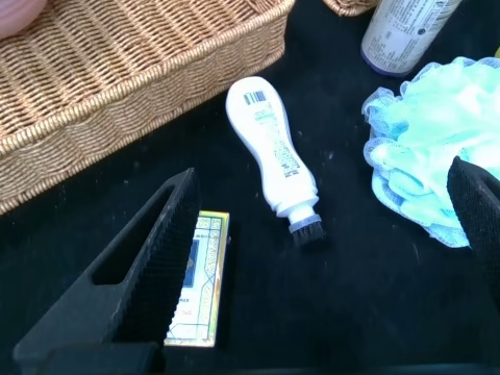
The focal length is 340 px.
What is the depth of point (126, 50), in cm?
30.6
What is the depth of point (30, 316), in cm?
23.4
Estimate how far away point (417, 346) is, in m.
0.27
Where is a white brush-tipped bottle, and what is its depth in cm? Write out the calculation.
Location: (255, 107)
Edges: (241, 79), (314, 239)
Span in pixels = √((314 - 241)² + (239 - 79)²) = 176 px
Actual span ≈ 14.8 cm
Depth = focal length · actual span / span in pixels = 340 · 14.8 / 176 = 28.6 cm
